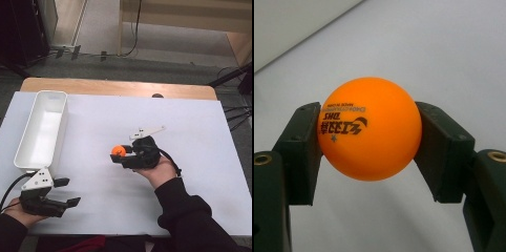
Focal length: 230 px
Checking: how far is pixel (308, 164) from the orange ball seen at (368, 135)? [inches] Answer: 0.9
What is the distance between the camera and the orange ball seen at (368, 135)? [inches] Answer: 3.0
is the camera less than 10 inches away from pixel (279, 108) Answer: Yes.
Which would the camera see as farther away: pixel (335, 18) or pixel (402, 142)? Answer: pixel (335, 18)
